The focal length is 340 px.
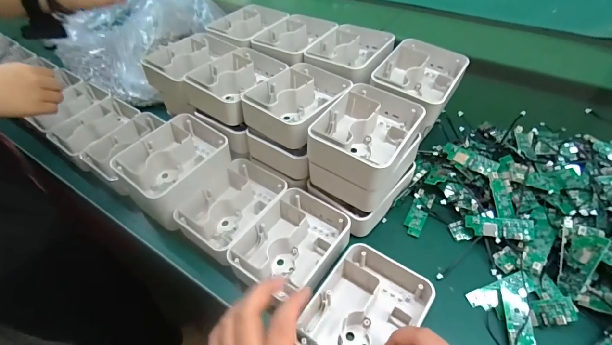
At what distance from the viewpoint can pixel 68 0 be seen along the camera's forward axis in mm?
593

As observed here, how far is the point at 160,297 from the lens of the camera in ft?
3.052

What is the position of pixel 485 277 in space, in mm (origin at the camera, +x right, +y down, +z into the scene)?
(203, 119, 381)

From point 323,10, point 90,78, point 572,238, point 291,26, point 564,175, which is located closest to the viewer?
point 572,238

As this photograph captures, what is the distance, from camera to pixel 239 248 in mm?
396

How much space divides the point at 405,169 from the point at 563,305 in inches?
8.31

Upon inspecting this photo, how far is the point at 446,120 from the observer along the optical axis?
1.857ft

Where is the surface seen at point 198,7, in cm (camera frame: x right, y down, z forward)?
(-21.0, -32.3, 66.2)

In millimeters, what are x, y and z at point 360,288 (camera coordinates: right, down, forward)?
(61, 130, 378)

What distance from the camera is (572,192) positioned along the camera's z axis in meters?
0.405

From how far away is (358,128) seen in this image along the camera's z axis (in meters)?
0.385

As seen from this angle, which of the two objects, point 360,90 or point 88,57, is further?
point 88,57

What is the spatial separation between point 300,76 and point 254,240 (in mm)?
235

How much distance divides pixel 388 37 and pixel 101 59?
22.73 inches

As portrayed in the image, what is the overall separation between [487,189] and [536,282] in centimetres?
11.4

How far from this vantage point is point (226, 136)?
0.461 m

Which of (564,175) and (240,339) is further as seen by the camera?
(564,175)

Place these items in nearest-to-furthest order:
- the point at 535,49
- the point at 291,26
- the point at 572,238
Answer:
the point at 572,238, the point at 291,26, the point at 535,49

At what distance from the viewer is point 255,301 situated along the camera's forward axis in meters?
0.287

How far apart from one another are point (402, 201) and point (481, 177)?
0.102 m

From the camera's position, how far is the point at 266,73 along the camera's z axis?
1.728 feet

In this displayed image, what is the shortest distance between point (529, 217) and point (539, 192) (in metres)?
0.037
